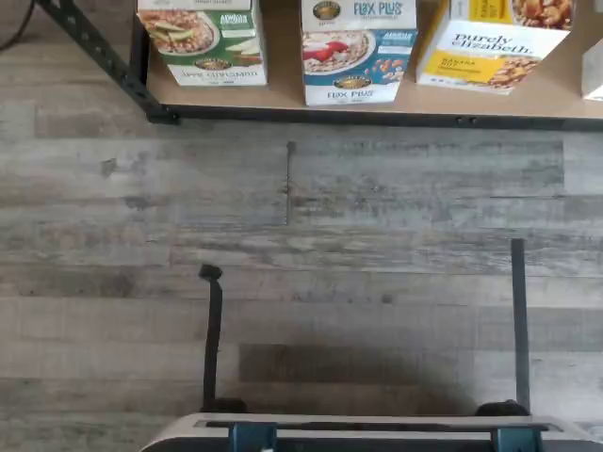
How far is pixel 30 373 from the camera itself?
0.86 m

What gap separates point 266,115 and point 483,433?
0.54 meters

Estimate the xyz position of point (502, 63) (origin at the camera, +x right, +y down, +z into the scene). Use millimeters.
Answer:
(238, -213, 704)

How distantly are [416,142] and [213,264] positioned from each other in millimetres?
367

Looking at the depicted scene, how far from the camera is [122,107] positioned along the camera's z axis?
901 mm

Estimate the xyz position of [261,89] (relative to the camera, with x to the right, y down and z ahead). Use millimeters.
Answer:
(-69, -209, 813)

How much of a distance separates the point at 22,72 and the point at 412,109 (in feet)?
2.03

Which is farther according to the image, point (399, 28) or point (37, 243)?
point (37, 243)

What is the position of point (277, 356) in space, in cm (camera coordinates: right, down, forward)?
(-4.8, 18.1, 85.9)

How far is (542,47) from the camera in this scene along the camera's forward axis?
25.81 inches

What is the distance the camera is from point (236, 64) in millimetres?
733

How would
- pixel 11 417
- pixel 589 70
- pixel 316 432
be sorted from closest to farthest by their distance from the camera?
pixel 316 432
pixel 589 70
pixel 11 417

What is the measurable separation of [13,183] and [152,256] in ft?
0.81

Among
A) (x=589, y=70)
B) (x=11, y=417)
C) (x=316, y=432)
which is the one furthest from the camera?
(x=11, y=417)

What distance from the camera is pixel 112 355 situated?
2.841ft

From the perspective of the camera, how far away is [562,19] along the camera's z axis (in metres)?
0.61

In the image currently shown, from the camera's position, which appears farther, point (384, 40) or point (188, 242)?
point (188, 242)

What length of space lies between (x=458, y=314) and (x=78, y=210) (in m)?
0.60

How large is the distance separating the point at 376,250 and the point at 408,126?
19.8 centimetres

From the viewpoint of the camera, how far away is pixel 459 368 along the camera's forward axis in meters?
0.85

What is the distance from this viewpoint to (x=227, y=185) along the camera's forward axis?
0.88m

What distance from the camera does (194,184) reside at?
0.89m

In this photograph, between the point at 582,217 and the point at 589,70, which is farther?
the point at 582,217
